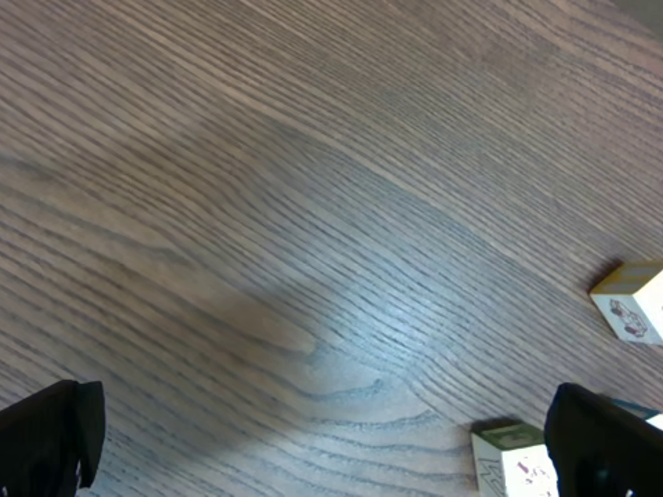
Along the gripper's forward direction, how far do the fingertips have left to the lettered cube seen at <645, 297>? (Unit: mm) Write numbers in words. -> one hundred eleven millimetres
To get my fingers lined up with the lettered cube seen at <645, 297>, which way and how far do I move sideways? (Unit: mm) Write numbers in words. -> right by one hundred sixty-two millimetres
